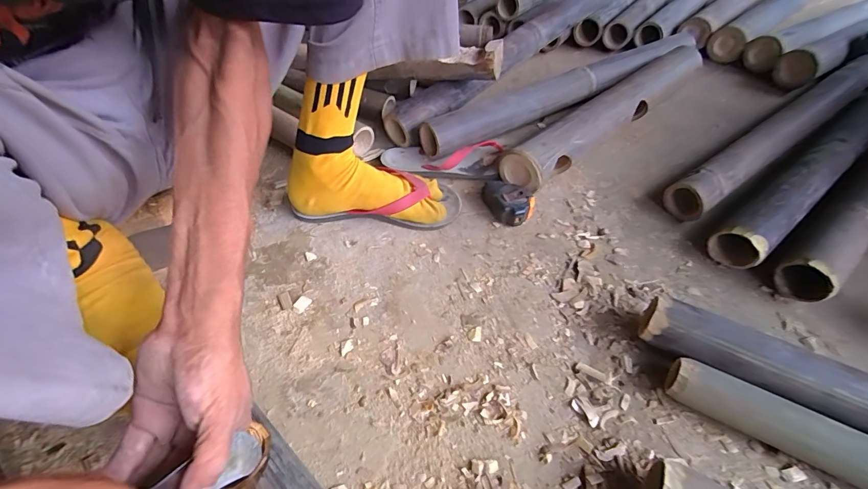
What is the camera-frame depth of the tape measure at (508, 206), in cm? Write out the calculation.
Edge pixels: (481, 198), (535, 198)
Actual span across the view ≈ 7.7 cm
Span in the image = 535 - 481 = 54 px
Focal length ≈ 400 px
Distance from the camera = focal length · actual span / span in the image = 400 · 7.7 / 54 = 57.0 cm
